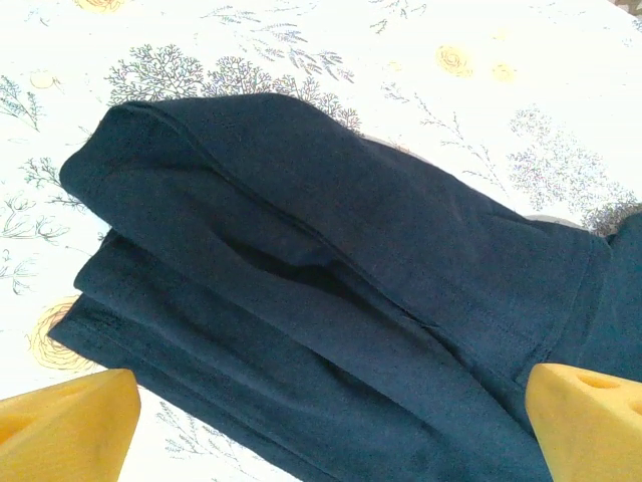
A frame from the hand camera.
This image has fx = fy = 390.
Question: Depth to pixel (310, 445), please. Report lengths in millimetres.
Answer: 191 mm.

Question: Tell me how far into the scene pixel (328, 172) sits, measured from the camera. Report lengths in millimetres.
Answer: 210 mm.

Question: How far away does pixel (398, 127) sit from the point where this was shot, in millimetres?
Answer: 263 mm.

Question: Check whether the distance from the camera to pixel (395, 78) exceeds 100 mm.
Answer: Yes.

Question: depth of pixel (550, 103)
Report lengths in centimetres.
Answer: 30.3 cm.

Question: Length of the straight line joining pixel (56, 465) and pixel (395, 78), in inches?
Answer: 10.8 in.

